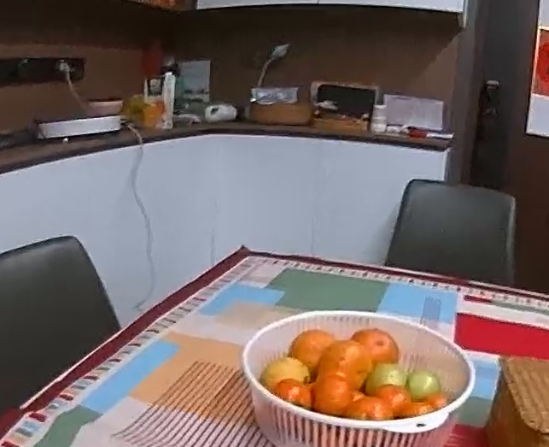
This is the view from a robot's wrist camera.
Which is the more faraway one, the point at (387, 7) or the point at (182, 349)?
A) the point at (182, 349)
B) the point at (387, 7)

B

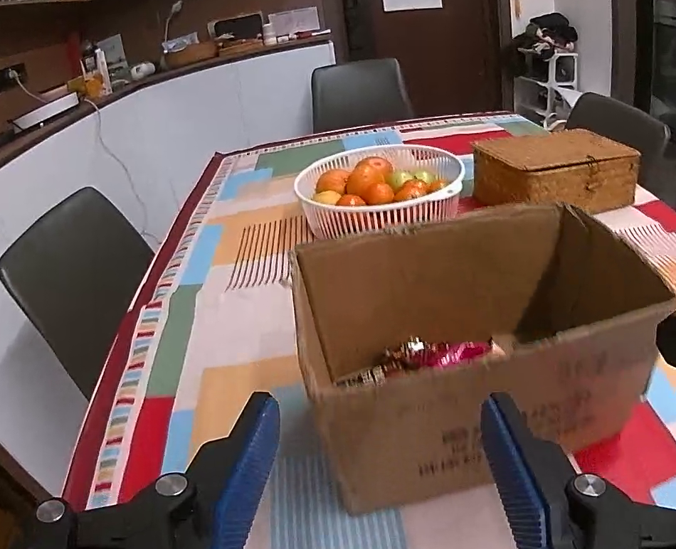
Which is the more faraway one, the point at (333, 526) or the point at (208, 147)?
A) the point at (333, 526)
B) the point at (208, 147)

B

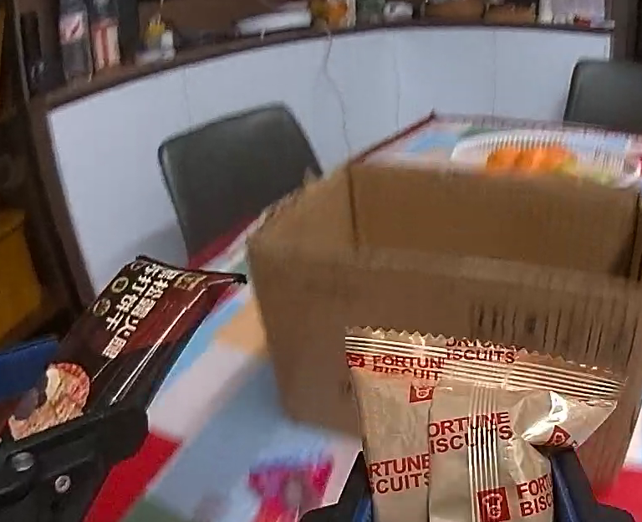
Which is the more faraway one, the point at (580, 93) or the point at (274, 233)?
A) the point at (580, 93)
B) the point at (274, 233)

A

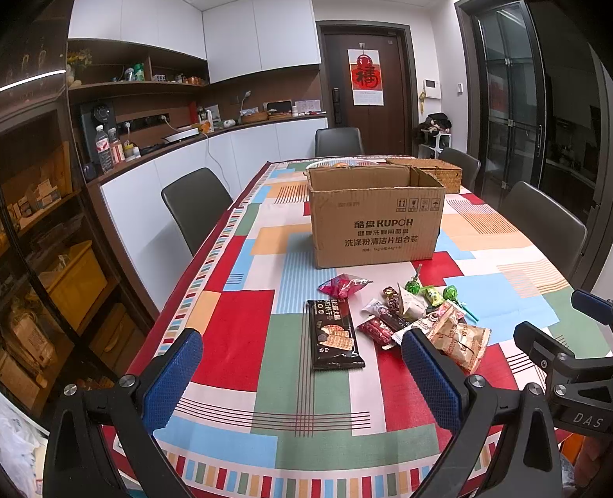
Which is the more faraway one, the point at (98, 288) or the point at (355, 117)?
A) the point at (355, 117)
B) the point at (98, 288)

A

